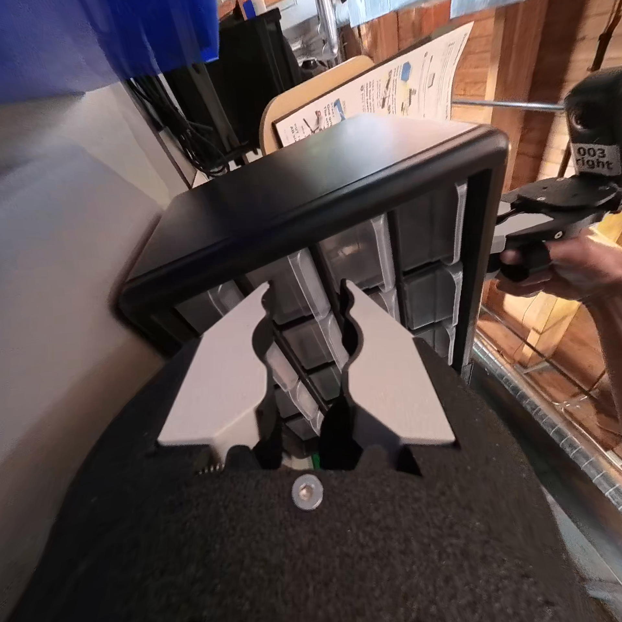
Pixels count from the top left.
**Question:** How far from the cabinet at pixel (336, 188) is the table at pixel (67, 269)? Reply in plain English.
**Answer:** About 13.2 cm apart.

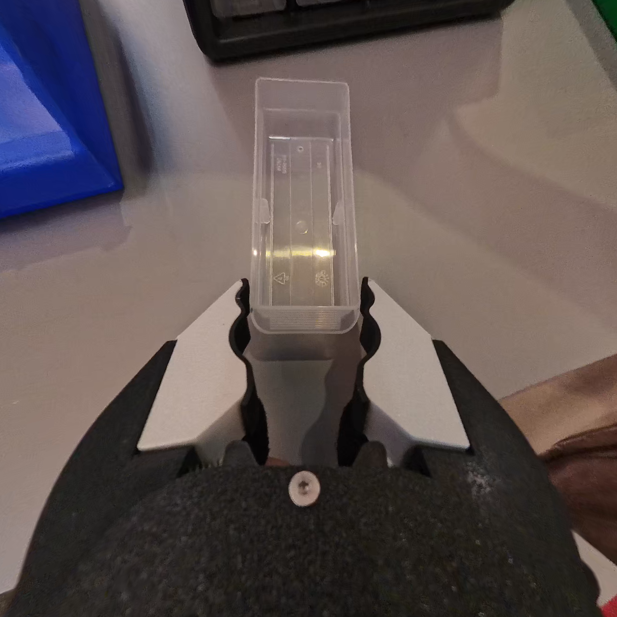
**Question:** How far from the black cabinet at pixel (334, 36) is the brown sleeve at pixel (574, 434)? Reply in plain English.
**Answer:** About 37.6 cm apart.

